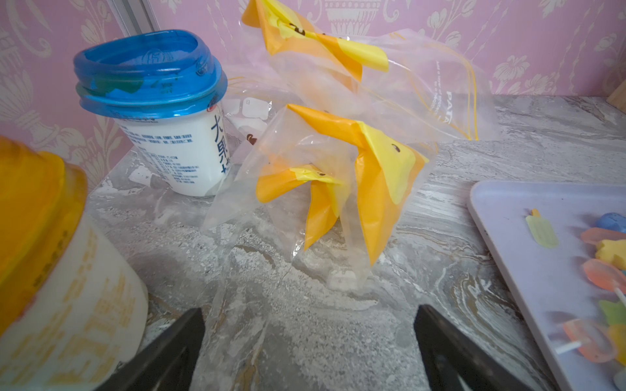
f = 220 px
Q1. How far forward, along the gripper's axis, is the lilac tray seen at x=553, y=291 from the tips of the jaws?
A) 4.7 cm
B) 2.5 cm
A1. A)

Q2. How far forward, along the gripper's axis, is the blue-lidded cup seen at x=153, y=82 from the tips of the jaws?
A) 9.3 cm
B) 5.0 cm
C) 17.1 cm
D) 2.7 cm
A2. A)

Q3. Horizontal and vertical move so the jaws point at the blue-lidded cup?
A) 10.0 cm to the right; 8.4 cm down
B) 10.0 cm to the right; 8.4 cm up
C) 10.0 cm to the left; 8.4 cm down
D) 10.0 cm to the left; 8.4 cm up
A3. D)

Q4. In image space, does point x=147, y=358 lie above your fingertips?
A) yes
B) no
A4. B)

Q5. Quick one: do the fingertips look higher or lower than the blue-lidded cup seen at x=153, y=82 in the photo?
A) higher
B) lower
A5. B)

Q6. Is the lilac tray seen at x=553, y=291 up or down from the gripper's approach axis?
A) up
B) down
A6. B)

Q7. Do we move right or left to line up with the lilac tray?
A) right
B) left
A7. A)

